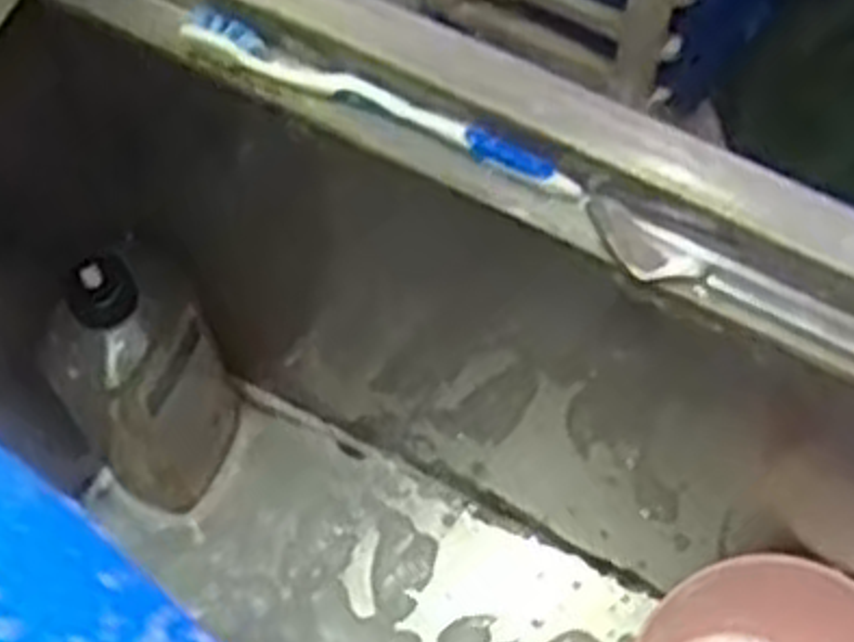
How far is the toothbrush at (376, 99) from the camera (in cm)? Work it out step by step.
Edges: (183, 22), (585, 197)
Real size across the line of sight ~ 17.9 cm
Size in pixels = sqrt((585 - 183)**2 + (197 - 22)**2) = 438 px
Focal length ~ 1390 px
Distance from the camera = focal length * real size / size in pixels = 1390 * 17.9 / 438 = 56.8 cm
